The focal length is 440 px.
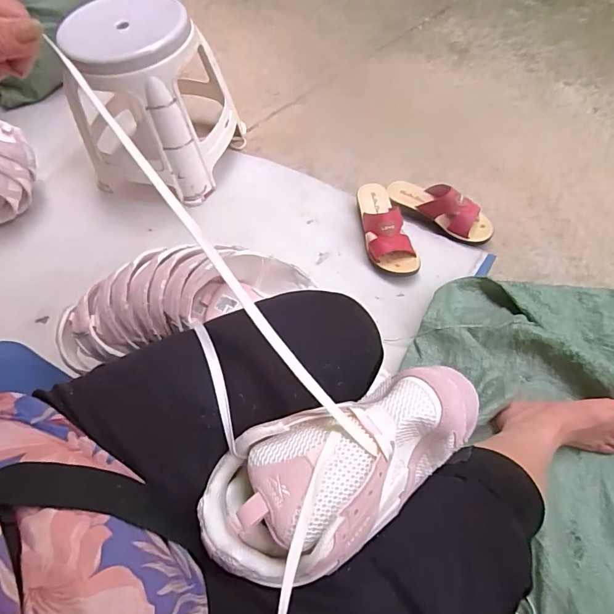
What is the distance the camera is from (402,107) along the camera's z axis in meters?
1.12

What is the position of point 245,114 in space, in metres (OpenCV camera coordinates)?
(-0.166, -0.515, 1.177)

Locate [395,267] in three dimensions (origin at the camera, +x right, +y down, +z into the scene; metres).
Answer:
(0.168, -0.075, 0.835)

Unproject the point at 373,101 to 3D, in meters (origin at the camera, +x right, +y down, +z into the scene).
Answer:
(0.170, -0.527, 1.129)

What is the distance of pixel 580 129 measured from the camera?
3.400 feet

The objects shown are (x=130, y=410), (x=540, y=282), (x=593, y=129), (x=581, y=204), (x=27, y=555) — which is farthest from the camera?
(x=593, y=129)

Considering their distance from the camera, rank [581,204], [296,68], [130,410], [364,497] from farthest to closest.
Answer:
1. [296,68]
2. [581,204]
3. [130,410]
4. [364,497]

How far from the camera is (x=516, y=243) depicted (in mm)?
879

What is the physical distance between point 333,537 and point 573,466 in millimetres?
530

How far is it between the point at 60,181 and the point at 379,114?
2.618ft

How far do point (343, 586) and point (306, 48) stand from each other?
1.32 meters

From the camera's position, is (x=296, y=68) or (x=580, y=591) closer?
(x=580, y=591)

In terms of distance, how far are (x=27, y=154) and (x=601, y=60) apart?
56.45 inches

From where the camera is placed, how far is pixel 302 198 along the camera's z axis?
38.00 inches

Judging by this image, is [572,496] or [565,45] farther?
[565,45]

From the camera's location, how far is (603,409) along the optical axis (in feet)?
2.08

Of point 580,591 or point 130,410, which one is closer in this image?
point 130,410

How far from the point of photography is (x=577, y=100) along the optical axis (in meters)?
1.09

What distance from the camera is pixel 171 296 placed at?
525 millimetres

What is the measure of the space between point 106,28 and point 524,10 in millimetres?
1223

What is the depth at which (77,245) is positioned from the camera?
3.195ft

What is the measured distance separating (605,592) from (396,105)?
1.05 metres

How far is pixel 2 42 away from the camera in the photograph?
27.6 centimetres
